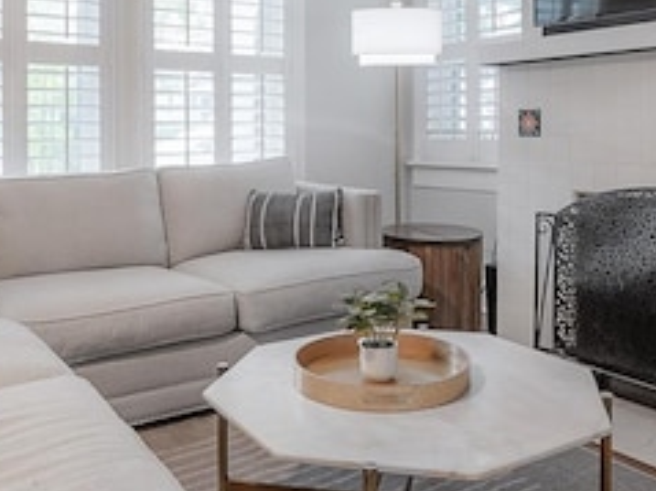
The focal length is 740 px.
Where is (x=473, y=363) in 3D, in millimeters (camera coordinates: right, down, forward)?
(391, 306, 2004)

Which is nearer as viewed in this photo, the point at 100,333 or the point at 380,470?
the point at 380,470

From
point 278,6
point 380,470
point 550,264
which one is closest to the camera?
point 380,470

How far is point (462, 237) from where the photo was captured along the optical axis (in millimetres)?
3506

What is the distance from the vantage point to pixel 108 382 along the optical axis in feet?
8.36

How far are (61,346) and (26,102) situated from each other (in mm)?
1367

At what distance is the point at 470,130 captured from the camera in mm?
4181

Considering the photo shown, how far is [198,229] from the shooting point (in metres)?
3.37

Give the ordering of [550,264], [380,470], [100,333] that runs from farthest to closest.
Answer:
[550,264]
[100,333]
[380,470]

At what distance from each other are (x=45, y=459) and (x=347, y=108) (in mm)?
3300

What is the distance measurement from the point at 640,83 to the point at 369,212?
1297mm

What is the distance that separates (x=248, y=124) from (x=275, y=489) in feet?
7.88

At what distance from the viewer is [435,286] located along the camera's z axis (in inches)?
136

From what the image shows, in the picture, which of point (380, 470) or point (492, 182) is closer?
point (380, 470)

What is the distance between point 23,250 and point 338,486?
1.60m

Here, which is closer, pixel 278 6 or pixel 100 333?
pixel 100 333

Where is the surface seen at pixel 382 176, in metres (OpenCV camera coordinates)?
(0.35, -0.44, 4.56)

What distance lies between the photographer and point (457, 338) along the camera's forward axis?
7.26ft

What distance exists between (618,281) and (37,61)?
2612 millimetres

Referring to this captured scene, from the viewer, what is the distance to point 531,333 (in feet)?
10.8

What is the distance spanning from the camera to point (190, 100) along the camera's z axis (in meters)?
3.73

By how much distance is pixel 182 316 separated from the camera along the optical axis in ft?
8.69

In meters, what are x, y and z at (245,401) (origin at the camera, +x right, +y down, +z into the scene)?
(-0.19, 0.35, 1.76)
